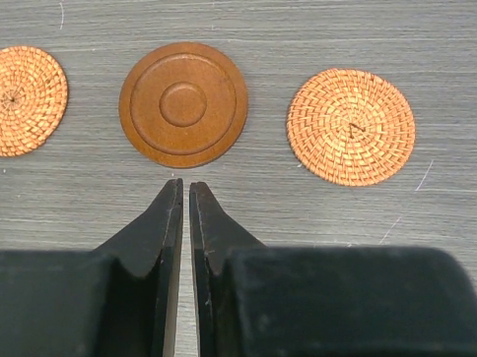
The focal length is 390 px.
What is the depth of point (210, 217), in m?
0.10
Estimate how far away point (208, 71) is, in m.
0.33
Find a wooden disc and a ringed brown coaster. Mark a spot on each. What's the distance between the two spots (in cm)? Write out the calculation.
Wooden disc: at (183, 98), depth: about 33.0 cm
Ringed brown coaster: at (350, 126), depth: about 30.8 cm
Gap in the image plane: about 13.5 cm
Depth gap = 33.0 - 30.8 = 2.2 cm
Distance = sqrt(gap in the image plane^2 + depth gap^2) = sqrt(13.5^2 + 2.2^2) = 13.7 cm
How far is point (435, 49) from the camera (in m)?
0.32
